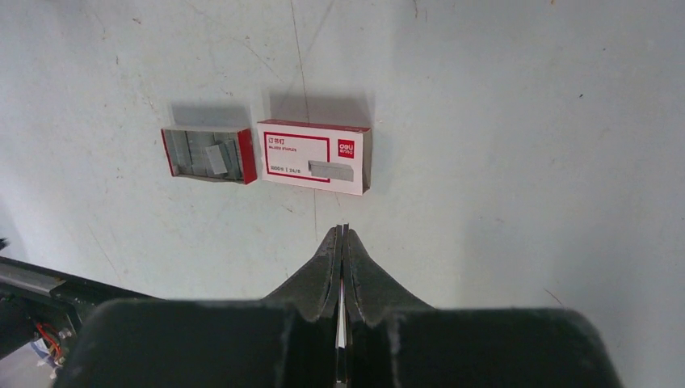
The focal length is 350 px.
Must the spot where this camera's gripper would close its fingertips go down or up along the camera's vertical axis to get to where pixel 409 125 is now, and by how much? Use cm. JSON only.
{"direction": "up", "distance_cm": 5.4}

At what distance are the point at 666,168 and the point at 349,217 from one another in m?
0.16

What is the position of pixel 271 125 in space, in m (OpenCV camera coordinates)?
(-0.043, -0.040, 0.204)

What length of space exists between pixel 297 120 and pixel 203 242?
0.14 metres

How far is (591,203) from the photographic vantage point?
17.0cm

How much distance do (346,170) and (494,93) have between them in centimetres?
8.5

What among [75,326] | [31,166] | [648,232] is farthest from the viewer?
[75,326]

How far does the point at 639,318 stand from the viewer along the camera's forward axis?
0.593 ft

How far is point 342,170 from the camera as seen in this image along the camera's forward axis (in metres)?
0.20

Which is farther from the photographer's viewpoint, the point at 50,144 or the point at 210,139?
the point at 50,144

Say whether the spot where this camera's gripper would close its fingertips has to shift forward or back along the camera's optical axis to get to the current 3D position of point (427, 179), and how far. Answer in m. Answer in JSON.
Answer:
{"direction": "forward", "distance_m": 0.047}

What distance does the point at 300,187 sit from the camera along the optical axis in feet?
0.76

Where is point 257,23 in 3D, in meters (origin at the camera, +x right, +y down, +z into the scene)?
(-0.051, -0.099, 0.201)

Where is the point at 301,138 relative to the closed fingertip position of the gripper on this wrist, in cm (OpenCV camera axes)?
(-2.3, -4.9, 5.0)

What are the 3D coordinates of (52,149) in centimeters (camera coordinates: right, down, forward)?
(-27.3, -4.2, 32.1)

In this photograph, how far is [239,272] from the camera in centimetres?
28.5

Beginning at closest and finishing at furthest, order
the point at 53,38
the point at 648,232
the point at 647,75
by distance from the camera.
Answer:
1. the point at 647,75
2. the point at 648,232
3. the point at 53,38

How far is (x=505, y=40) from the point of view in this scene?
15.9 centimetres

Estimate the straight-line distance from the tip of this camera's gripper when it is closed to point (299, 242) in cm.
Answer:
10.7

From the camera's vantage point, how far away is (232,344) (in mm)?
31

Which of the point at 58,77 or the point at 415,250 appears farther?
the point at 58,77

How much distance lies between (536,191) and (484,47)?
77mm

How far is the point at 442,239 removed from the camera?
0.679ft

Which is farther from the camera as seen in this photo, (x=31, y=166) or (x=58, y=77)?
(x=31, y=166)

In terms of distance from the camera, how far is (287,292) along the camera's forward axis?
8.0 cm

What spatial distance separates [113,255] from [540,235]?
1.240ft

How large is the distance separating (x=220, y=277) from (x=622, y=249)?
10.97 inches
